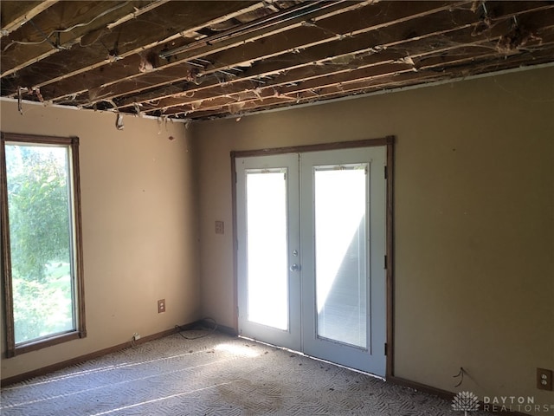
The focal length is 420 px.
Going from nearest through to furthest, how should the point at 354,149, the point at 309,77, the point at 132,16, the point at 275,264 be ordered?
the point at 132,16, the point at 309,77, the point at 354,149, the point at 275,264

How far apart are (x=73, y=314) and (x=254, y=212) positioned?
1895 mm

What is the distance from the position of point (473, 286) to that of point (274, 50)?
209cm

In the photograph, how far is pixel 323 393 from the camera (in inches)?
127

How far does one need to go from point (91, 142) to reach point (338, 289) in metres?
2.57

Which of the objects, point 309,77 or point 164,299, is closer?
point 309,77

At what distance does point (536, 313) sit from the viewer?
274 cm

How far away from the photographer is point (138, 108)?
389 centimetres

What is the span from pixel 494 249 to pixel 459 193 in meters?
0.44

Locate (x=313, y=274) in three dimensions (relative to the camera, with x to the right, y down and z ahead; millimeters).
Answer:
(331, 595, 3820)

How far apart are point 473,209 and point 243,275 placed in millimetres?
2334

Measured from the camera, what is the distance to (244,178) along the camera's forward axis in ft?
14.1

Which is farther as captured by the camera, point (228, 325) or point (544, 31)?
point (228, 325)

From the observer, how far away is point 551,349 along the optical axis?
8.86 feet

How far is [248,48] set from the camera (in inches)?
94.7

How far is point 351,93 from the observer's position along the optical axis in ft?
11.3

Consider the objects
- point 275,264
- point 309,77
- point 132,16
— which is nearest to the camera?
point 132,16

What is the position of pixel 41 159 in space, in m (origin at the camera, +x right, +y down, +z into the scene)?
(-1.98, -0.41, 3.57)

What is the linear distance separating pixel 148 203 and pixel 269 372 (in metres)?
2.03

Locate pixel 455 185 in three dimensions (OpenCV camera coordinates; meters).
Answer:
(1.28, -0.16, 3.03)

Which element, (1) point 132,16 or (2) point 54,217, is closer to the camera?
(1) point 132,16

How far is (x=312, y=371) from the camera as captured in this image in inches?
142

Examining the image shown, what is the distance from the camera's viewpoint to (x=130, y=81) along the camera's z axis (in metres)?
2.99
